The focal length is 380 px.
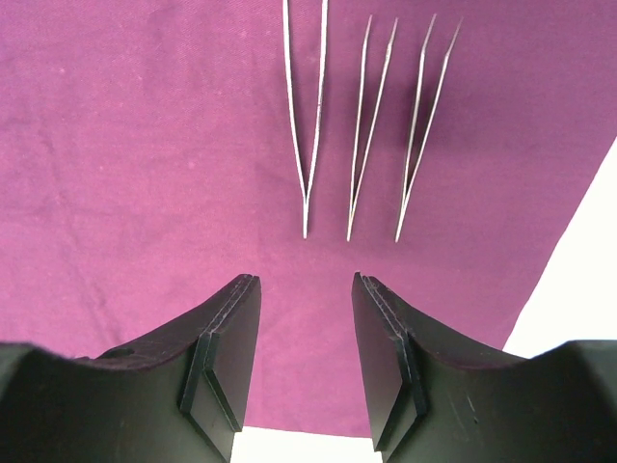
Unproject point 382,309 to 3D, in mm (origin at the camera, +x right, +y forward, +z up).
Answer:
(20, 102, -21)

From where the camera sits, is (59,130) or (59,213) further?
(59,213)

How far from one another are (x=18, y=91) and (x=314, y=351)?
0.816ft

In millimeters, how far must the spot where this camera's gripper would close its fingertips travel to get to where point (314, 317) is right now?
132

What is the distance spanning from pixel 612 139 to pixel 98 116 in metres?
0.264

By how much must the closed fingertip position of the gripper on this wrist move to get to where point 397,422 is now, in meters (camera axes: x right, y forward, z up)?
(0.023, -0.068, -0.023)

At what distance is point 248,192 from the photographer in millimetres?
219

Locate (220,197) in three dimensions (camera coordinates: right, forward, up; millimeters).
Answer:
(-50, 222, 19)

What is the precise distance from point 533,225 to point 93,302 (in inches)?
11.90

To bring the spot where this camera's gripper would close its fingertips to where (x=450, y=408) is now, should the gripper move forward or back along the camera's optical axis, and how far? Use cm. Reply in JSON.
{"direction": "back", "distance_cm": 9.4}

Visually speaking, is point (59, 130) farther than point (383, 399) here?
Yes

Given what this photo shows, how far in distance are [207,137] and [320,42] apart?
7.5 cm

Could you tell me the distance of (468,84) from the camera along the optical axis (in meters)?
0.178

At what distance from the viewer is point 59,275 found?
0.267m

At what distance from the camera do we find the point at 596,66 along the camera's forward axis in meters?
0.170

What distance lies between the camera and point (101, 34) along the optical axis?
0.177 metres

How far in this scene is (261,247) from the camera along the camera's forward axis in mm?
240

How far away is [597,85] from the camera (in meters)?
0.174

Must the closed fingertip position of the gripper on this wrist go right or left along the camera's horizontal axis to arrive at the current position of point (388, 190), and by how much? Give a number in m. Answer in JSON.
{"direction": "right", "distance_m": 0.048}

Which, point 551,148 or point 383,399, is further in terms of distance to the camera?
point 551,148

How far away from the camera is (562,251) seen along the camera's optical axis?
229 mm

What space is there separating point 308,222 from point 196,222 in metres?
0.069

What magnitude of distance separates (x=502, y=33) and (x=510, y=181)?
0.248 ft

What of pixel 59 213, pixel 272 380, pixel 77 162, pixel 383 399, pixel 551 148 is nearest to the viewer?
pixel 383 399

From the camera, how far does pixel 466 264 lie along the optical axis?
0.777 feet

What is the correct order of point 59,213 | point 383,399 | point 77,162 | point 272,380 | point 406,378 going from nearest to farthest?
point 406,378 → point 383,399 → point 77,162 → point 59,213 → point 272,380

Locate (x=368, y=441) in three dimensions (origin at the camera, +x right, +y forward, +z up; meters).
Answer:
(0.061, 0.370, -0.208)
